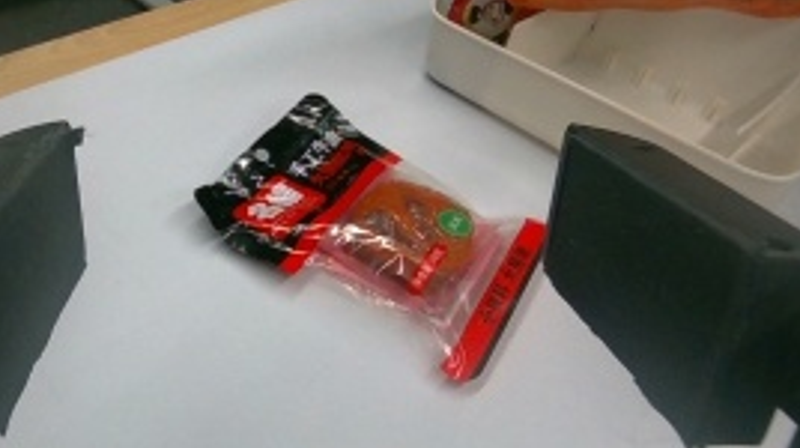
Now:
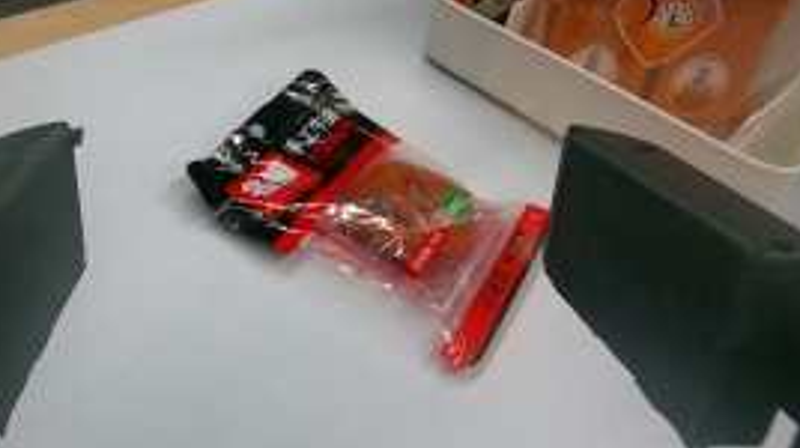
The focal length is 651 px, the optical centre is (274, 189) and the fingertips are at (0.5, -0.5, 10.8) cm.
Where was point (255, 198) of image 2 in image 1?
[260, 221]
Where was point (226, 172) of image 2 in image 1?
[232, 196]
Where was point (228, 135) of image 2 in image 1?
[234, 160]
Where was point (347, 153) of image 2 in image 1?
[350, 174]
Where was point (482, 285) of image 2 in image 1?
[481, 300]
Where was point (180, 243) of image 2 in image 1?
[189, 266]
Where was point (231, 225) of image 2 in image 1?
[238, 248]
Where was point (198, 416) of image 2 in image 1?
[207, 432]
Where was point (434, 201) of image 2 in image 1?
[434, 219]
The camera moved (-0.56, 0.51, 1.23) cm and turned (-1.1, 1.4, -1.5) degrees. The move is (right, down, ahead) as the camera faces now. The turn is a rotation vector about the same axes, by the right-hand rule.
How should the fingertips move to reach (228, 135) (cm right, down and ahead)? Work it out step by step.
In image 1: (234, 160)
Lens distortion: small
With the camera's turn undone = (234, 160) rotated by (1.1, -1.4, 1.5) degrees = (219, 146)
Shift in y = 146 - 135 = 11 px
Pixels from centre = 146 - 189 = -43 px
Depth = (focal length * move down - pixels from centre * move ahead) / shift = (651 * 0.51 - (-43) * 1.23) / 11 = (332.01 - (-52.89)) / 11 = 384.9 / 11 = 35.0 cm
Right of the camera = (x - centre x) * depth / focal length = (228 - 274) * 35.0 / 651 = -2.5 cm
Down from the camera = (y - centre y) * depth / focal length = (135 - 189) * 35.0 / 651 = -2.9 cm
From the fingertips = (right, down, depth) - fingertips = (-2.5, -2.9, 35.0) - (0.5, -0.5, 10.8) = (-3.0, -2.4, 24.2) cm
Between the fingers? no
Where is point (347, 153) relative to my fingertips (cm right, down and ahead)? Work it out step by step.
In image 1: (350, 174)
Lens distortion: small
With the camera's turn undone = (350, 174) rotated by (1.1, -1.4, 1.5) degrees = (334, 163)
Shift in x = 334 - 347 = -13 px
Pixels from centre = 334 - 274 = 60 px
Depth = (focal length * move right - pixels from centre * move ahead) / shift = (651 * (-0.56) - 60 * 1.23) / (-13) = (-364.56 - 73.8) / (-13) = -438.36 / (-13) = 33.7 cm
Right of the camera = (x - centre x) * depth / focal length = (347 - 274) * 33.7 / 651 = 3.8 cm
Down from the camera = (y - centre y) * depth / focal length = (153 - 189) * 33.7 / 651 = -1.9 cm
From the fingertips = (right, down, depth) - fingertips = (3.8, -1.9, 33.7) - (0.5, -0.5, 10.8) = (3.3, -1.4, 22.9) cm
Between the fingers? no
